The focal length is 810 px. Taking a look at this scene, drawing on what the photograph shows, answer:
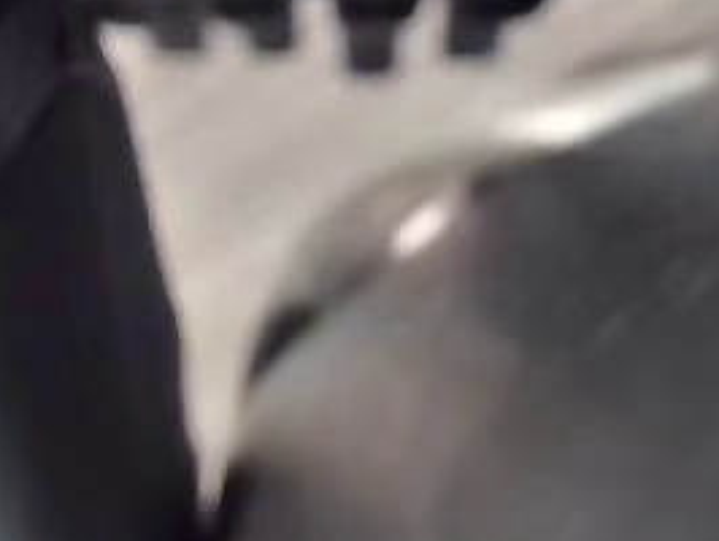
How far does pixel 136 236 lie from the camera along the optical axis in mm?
74

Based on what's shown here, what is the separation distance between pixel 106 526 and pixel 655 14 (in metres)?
0.558

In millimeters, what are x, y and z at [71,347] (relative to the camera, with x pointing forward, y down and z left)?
(65, 6, 23)

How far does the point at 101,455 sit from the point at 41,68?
0.032 metres

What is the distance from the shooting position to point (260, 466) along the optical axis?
122mm

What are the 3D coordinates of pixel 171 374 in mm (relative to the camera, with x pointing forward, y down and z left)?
(82, 10, 19)

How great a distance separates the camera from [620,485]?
128 mm

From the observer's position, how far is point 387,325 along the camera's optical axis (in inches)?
5.84

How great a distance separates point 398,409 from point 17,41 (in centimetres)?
9.1

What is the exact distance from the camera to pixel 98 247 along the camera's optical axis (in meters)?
0.067

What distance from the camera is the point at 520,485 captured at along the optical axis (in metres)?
0.127

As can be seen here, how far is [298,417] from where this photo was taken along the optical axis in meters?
0.131

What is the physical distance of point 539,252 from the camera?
0.162m

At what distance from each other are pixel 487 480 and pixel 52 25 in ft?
0.303

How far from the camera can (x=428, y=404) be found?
0.443ft

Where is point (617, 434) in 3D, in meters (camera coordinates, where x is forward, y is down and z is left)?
(0.133, 0.023, -0.037)
